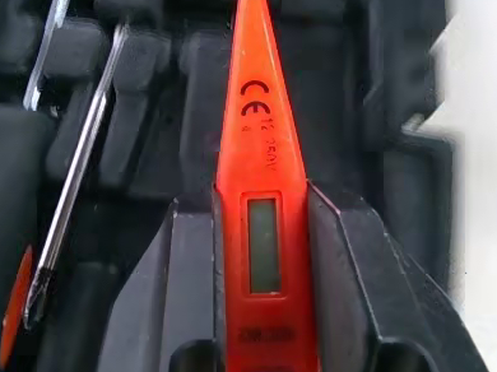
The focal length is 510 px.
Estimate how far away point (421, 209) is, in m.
0.126
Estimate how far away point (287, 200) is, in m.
0.089
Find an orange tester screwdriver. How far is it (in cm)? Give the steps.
Position in the image: (259, 212)
Opposite edges: (218, 195), (306, 192)
Size in pixels = sqrt((306 - 218)^2 + (195 - 192)^2) = 88 px
Real size ≈ 1.6 cm
Depth = focal length * real size / size in pixels = 510 * 1.6 / 88 = 9.3 cm
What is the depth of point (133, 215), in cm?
14.2
